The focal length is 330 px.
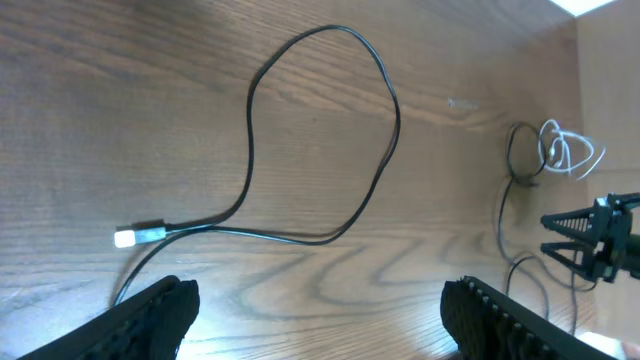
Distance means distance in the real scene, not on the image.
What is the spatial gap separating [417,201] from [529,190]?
337 mm

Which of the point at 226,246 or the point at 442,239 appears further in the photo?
the point at 442,239

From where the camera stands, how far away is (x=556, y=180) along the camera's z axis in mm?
734

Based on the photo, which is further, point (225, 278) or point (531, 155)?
point (531, 155)

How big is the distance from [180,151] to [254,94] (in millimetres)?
103

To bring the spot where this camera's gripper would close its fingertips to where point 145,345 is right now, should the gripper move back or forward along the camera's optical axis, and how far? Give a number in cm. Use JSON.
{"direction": "back", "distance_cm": 1.7}

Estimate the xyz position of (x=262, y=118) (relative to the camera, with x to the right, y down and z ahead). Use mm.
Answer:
(-67, -70, 367)

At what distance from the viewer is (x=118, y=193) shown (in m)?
0.290

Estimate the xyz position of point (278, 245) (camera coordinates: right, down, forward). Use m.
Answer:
(-0.050, 0.074, 0.369)

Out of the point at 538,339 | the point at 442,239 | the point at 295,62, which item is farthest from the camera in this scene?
the point at 442,239

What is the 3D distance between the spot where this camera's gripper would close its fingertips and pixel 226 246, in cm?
26.5

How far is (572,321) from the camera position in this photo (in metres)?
0.742

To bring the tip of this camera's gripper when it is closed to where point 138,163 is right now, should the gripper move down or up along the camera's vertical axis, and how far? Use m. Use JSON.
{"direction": "up", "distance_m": 0.049}

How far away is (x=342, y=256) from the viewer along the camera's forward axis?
414 mm

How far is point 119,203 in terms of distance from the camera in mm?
290

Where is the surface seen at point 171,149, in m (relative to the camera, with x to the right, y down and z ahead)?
(-0.147, -0.030, 0.316)

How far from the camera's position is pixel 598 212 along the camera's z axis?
1.534 ft

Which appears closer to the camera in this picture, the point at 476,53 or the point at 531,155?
the point at 476,53

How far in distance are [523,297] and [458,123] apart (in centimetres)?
37.7

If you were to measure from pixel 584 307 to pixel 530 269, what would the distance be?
0.276 m

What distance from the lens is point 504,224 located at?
0.614 metres

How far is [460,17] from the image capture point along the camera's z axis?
577 millimetres

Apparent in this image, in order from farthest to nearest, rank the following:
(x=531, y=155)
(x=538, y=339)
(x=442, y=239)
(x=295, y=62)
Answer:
(x=531, y=155) → (x=442, y=239) → (x=295, y=62) → (x=538, y=339)

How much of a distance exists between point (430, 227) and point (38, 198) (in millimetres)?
470

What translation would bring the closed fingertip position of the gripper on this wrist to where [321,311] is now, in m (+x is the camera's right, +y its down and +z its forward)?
(0.000, 0.126, 0.299)

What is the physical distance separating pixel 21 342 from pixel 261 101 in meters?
0.296

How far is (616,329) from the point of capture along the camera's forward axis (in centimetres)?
79.2
